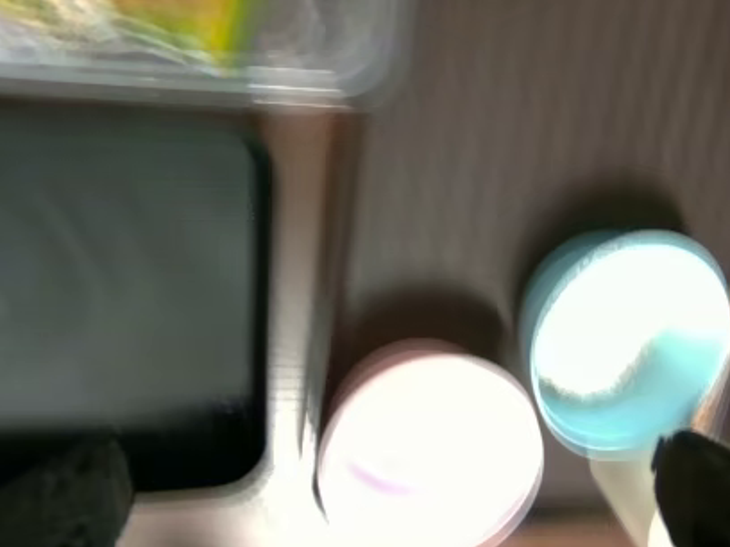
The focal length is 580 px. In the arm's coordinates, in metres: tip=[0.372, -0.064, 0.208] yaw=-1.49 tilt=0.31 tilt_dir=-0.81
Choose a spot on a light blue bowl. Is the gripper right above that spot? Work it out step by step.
Light blue bowl: at (655, 272)
Where the gripper would land: (285, 216)
Offset right in the image ≈ 0.209 m
Offset up in the image ≈ -0.036 m
Image right, in the arm's axes = (cos(yaw), sin(yaw)) = (cos(-1.49), sin(-1.49)) = (0.081, -0.997)
Image up, in the arm's axes = (-sin(yaw), cos(yaw)) = (0.997, 0.081)
Move = offset right × image right + offset up × image up = 0.209 × (0.081, -0.997) + (-0.036) × (0.997, 0.081) = (-0.019, -0.211) m
New position = tip + move = (0.372, -0.064) + (-0.019, -0.211) = (0.353, -0.275) m
Length of the move = √((-0.019)² + (-0.211)²) = 0.212 m
Lined up (within 0.02 m)? 0.212 ≥ 0.02, so no
